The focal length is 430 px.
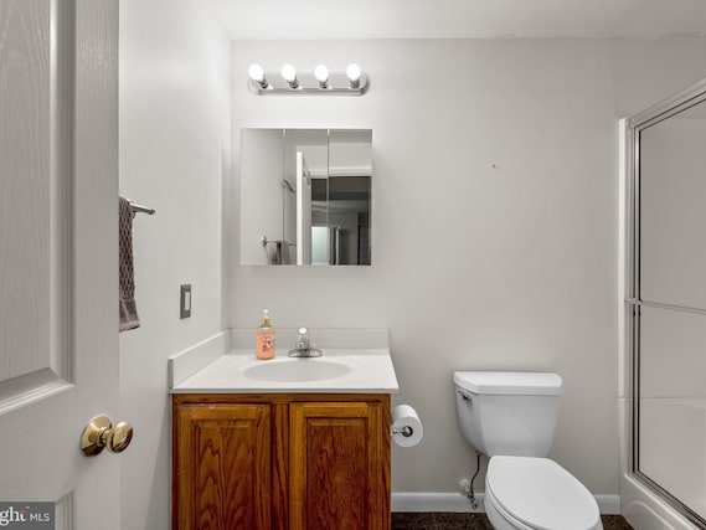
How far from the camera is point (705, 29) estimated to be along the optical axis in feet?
6.24

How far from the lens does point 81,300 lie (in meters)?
0.66

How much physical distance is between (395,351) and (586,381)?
3.00ft

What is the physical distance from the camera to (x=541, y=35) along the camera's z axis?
198 cm

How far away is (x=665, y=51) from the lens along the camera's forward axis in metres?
1.99

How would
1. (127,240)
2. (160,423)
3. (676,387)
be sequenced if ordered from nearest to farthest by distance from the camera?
1. (127,240)
2. (160,423)
3. (676,387)

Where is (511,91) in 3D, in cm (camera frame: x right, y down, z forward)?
(75, -82, 201)

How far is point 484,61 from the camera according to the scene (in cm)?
202

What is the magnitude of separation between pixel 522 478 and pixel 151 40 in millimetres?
1921

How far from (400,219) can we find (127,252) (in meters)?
1.26

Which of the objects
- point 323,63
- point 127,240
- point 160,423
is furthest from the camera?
point 323,63

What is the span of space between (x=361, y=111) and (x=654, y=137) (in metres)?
1.30

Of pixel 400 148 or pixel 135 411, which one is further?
pixel 400 148

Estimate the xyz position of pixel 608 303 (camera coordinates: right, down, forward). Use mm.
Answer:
(1211, 182, 1996)

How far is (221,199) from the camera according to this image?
201 centimetres

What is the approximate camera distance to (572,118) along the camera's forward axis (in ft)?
6.57

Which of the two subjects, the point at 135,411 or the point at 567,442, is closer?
the point at 135,411

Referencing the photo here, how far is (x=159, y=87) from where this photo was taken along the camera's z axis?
4.47 feet

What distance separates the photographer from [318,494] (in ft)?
4.75

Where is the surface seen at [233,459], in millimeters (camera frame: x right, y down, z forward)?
(-400, 656, 1459)

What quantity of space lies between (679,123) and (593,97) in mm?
413

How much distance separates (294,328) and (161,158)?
99 cm

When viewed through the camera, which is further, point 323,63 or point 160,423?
point 323,63
